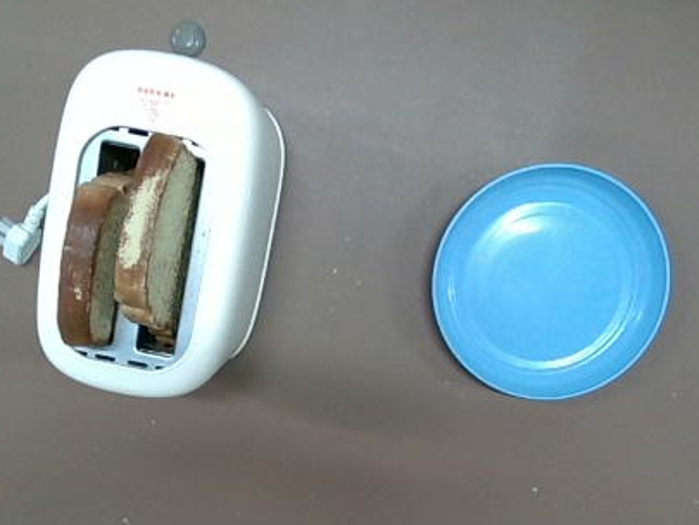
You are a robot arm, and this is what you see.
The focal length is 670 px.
Input: Based on this photo, what's the distance between the spot at pixel [359, 107] and the toaster @ [233, 251] (cm)?
Output: 21.0
Input: So how far away from us is the spot at pixel [37, 254] in this picture (cm)?
Output: 58.0
Input: Would you say the toaster @ [233, 251] or the spot at pixel [523, 487] is farther from the camera?
Output: spot at pixel [523, 487]
Input: Find the distance between the spot at pixel [28, 394] and the camera. (Unit: cm)
Output: 58.8
Input: Based on this photo, what's the distance between the spot at pixel [546, 232] and the spot at pixel [523, 487] (cm)?
Output: 23.1
Input: For this image, is the spot at pixel [653, 2] less than 40 cm away from the camera? (yes/no)
Output: no
Input: Now find how far the spot at pixel [653, 2] is from the spot at pixel [459, 396]. (Unit: cm)
Output: 36.4
